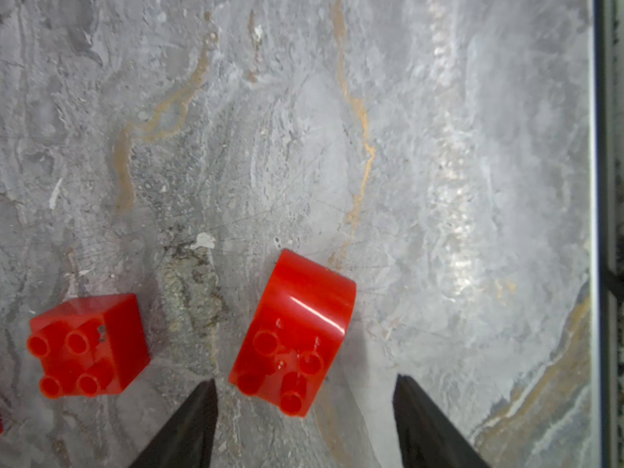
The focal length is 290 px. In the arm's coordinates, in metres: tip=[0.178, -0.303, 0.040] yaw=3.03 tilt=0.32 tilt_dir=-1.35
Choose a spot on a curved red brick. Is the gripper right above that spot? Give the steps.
Curved red brick: at (293, 334)
Going straight down, the gripper lands at: (306, 391)
Gap right in the image ≈ -0.004 m
Gap up in the image ≈ 0.019 m
Image right, in the arm's axes = (cos(yaw), sin(yaw)) = (cos(3.03), sin(3.03)) = (-0.994, 0.111)
Image up, in the arm's axes = (-sin(yaw), cos(yaw)) = (-0.111, -0.994)
Move = gap right × image right + gap up × image up = -0.004 × (-0.994, 0.111) + 0.019 × (-0.111, -0.994) = (0.002, -0.019) m
Goal = tip + move = (0.178, -0.303) + (0.002, -0.019) = (0.180, -0.322) m
Distance to move = √(0.002² + (-0.019)²) = 0.019 m
Lined up (within 0.02 m)? 0.019 < 0.02, so yes
